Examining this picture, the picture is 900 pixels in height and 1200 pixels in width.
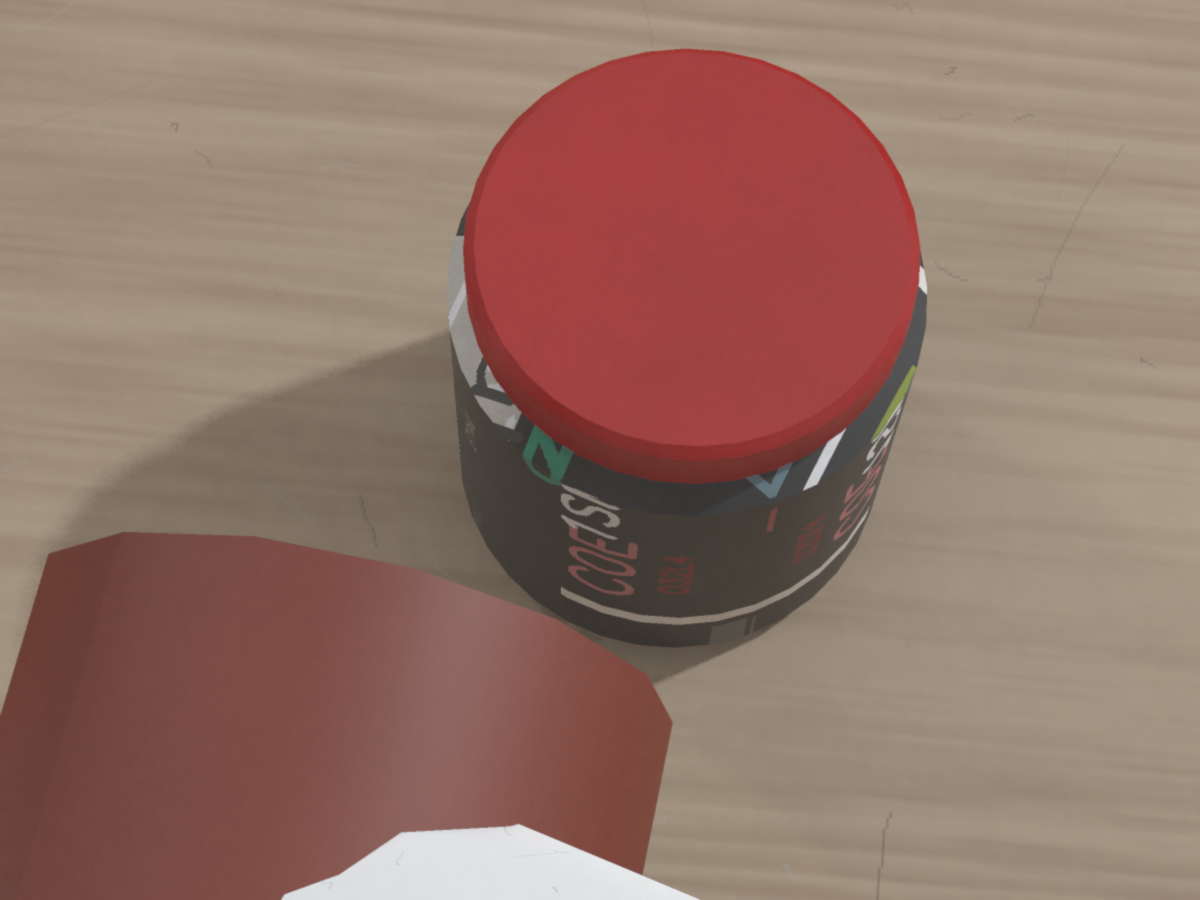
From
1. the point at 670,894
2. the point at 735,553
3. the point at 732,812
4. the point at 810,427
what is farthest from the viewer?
the point at 732,812

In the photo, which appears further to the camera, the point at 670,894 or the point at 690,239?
the point at 690,239

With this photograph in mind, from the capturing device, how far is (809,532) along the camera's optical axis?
0.511m

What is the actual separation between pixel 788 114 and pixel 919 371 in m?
0.111

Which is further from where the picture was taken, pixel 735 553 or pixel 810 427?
pixel 735 553

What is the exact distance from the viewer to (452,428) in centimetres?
57.9

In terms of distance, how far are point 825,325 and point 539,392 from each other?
52 mm

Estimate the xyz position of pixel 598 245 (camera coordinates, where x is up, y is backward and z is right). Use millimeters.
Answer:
(37, -480, 0)

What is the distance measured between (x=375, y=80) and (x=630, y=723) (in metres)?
0.372

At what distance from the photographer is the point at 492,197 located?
483 millimetres

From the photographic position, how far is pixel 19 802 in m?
0.248

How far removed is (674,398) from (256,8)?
197mm

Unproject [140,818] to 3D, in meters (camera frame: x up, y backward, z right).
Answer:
(-0.033, -0.239, -0.041)

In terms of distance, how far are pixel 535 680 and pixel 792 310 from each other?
235mm

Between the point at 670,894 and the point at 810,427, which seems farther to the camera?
the point at 810,427

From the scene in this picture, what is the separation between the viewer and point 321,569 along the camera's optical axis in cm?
24.6

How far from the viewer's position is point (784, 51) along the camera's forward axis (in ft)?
2.019

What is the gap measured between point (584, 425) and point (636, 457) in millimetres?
11

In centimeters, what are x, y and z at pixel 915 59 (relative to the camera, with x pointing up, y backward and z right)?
(9.0, -61.5, 7.3)

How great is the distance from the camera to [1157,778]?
0.553 metres

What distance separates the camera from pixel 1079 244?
0.598m

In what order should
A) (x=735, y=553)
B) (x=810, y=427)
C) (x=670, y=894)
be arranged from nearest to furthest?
(x=670, y=894)
(x=810, y=427)
(x=735, y=553)

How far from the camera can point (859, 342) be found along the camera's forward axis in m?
0.474
